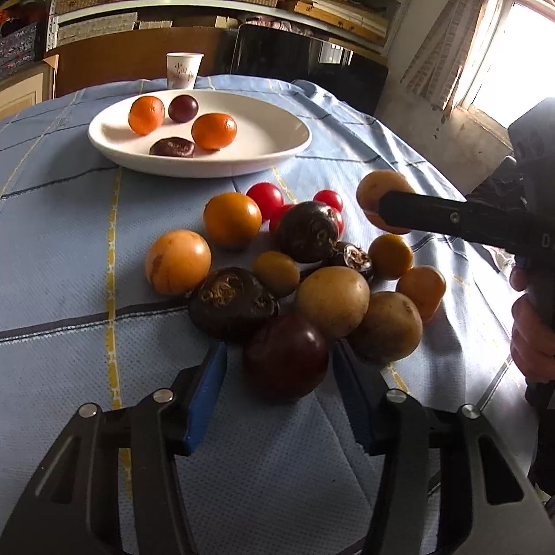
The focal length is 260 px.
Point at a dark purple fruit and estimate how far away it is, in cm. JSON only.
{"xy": [287, 354], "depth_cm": 10.1}
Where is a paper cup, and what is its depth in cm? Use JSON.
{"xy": [183, 71], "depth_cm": 34.6}
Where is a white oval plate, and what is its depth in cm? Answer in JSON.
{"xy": [274, 141], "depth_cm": 29.0}
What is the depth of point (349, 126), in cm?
44.8
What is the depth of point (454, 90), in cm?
87.9
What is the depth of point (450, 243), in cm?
27.4
